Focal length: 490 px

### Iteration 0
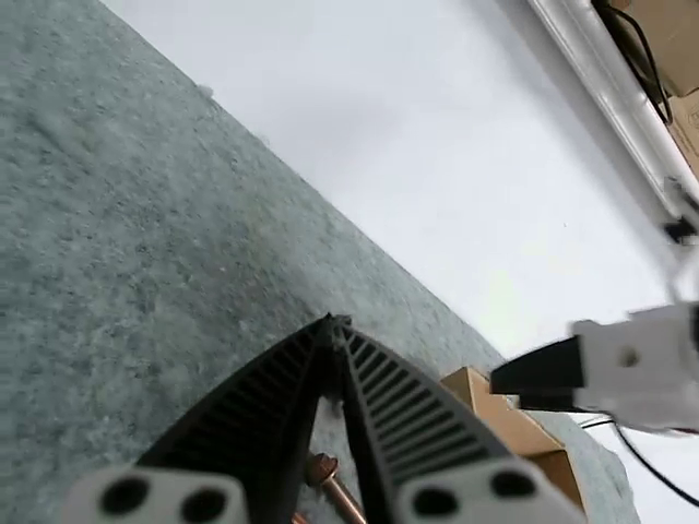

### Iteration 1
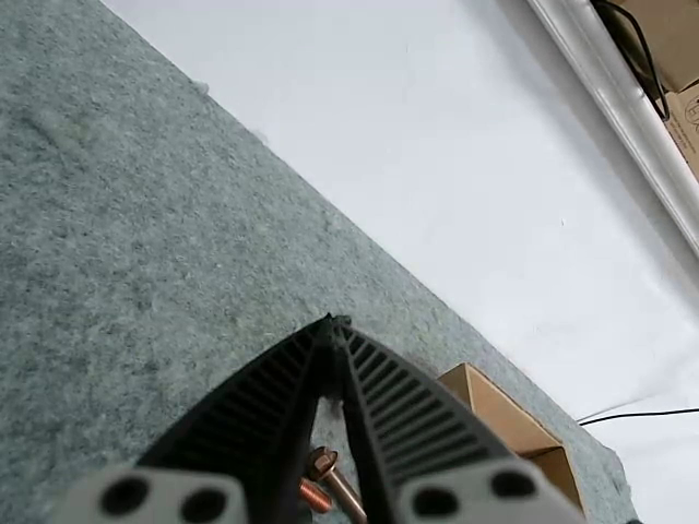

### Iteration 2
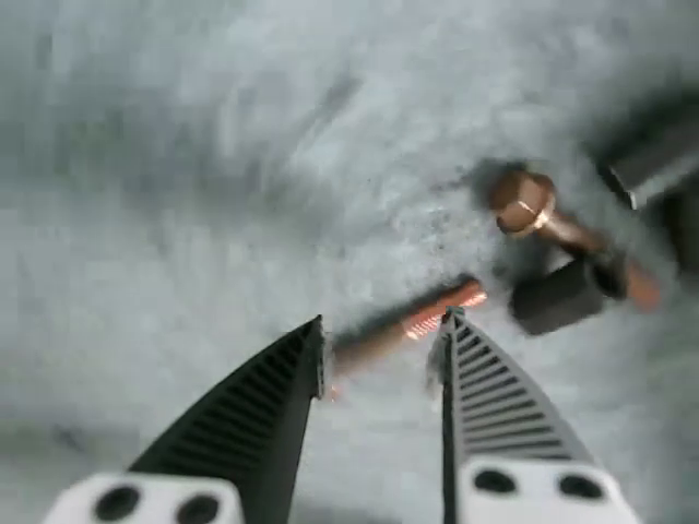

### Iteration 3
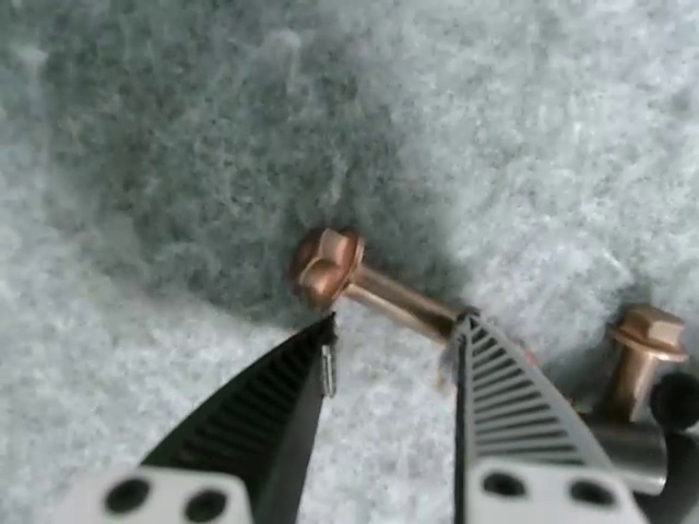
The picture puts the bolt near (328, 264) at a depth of 112 millimeters.
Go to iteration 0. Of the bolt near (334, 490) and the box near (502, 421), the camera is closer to the bolt.
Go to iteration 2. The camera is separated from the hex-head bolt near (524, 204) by 145 millimeters.
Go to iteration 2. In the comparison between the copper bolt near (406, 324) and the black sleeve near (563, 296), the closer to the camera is the black sleeve.
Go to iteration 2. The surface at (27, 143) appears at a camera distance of 150 millimeters.
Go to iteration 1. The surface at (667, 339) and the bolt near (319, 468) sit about 519 millimeters from each other.
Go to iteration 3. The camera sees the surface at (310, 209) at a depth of 116 millimeters.
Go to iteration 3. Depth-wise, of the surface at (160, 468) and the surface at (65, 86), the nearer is the surface at (160, 468).
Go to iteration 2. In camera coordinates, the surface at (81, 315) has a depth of 183 millimeters.
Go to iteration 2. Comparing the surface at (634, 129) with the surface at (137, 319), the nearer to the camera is the surface at (634, 129).
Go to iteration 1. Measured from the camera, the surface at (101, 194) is 266 millimeters away.
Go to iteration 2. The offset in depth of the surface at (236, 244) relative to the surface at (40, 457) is -62 millimeters.
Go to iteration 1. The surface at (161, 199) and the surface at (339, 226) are 195 millimeters apart.
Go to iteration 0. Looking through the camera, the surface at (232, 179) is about 371 millimeters away.
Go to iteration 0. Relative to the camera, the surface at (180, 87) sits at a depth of 389 millimeters.
